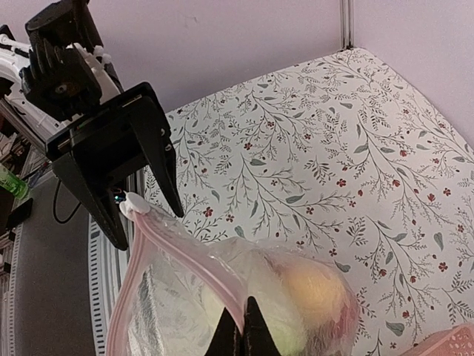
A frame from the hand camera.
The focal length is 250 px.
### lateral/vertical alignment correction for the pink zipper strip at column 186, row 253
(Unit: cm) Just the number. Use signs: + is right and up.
-2.2, 1.7

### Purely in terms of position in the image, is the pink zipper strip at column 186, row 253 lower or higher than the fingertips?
higher

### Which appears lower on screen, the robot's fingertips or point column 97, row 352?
point column 97, row 352

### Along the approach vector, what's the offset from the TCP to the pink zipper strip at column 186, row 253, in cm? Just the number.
1.4

